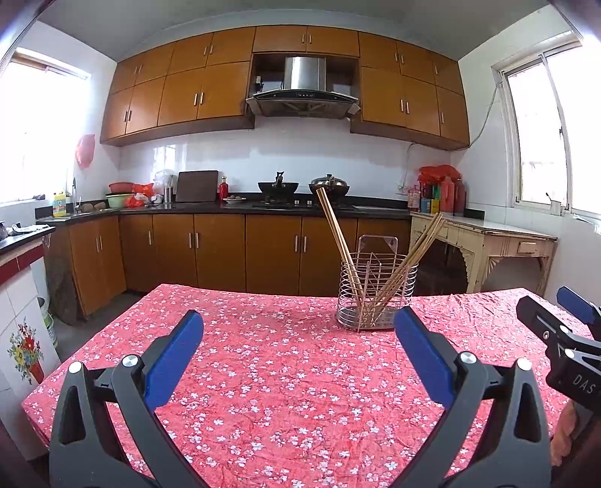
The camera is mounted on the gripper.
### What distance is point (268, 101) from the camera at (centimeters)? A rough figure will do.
About 150 centimeters.

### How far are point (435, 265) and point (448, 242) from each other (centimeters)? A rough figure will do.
They're about 47 centimeters apart.

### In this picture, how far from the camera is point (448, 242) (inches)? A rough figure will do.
40 inches.

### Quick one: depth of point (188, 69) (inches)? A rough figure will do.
55 inches, roughly.

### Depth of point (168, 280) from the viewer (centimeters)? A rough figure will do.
Somewhere near 159 centimeters.

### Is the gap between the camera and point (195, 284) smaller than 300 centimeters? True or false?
True.

